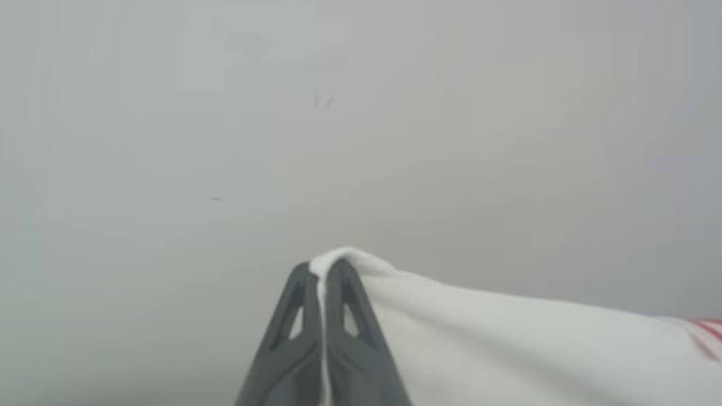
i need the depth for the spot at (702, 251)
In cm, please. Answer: 53.0 cm
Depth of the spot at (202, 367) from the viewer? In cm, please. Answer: 55.1 cm
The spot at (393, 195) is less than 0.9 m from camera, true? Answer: Yes
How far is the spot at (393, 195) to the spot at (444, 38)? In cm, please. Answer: 14.8 cm
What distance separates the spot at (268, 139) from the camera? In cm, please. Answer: 42.8 cm
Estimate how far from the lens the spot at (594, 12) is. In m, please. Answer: 0.403 m
